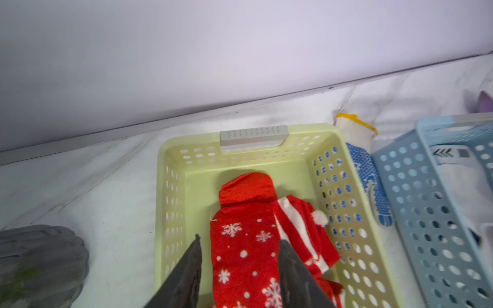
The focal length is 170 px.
Q: If I want the fingers aimed exactly at the blue basket near (444, 291), how do I shift them without going forward in cm? Number only. Count right and down as positive.
A: (+23.5, +13.9)
Q: Sideways adjustment for the green basket near (302, 164) in cm? Number only. Count right as positive.
A: +9.4
Q: Depth estimate for the green basket near (302, 164), please. I need it in cm. Number only.
A: 27.5
Q: How far ahead, along the approach direction, is the blue basket near (444, 291) from the gripper fingers in cm? Number only.
A: 4.8
